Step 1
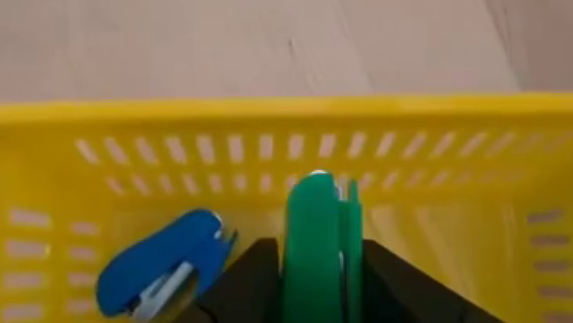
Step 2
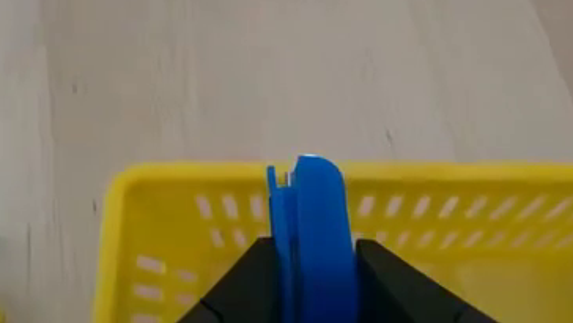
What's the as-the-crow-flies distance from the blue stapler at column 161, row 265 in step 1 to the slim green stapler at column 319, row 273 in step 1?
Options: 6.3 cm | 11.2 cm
6.3 cm
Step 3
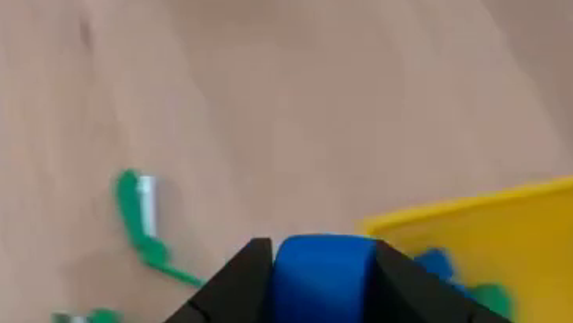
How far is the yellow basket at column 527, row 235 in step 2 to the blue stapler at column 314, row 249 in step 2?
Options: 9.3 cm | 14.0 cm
9.3 cm
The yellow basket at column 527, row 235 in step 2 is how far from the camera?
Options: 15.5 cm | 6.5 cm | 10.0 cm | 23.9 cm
15.5 cm
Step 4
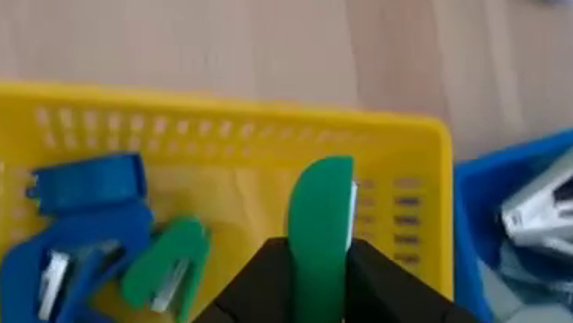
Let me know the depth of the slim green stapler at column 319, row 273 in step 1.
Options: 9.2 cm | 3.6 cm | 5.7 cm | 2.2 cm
9.2 cm
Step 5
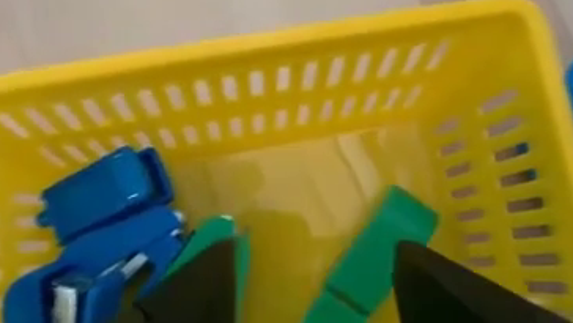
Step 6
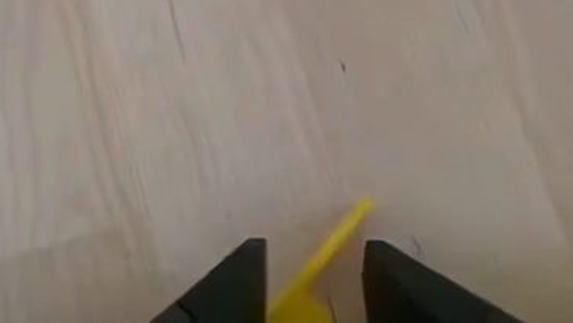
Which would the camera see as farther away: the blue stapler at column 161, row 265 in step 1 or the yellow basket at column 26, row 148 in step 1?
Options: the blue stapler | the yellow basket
the blue stapler
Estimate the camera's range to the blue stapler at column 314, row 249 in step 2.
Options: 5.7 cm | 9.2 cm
9.2 cm
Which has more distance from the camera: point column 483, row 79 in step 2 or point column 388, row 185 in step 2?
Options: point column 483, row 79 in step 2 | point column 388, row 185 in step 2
point column 483, row 79 in step 2
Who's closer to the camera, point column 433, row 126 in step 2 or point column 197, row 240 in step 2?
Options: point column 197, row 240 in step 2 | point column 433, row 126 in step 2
point column 197, row 240 in step 2
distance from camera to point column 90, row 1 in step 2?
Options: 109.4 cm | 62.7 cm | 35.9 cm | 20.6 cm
20.6 cm
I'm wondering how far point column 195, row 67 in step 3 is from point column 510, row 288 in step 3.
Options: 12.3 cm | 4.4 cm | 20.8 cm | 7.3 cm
20.8 cm
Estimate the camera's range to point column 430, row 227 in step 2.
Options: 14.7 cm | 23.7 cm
14.7 cm
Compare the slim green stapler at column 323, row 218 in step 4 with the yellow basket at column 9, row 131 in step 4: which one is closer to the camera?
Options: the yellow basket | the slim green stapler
the slim green stapler
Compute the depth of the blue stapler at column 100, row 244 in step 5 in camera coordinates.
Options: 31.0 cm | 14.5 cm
14.5 cm
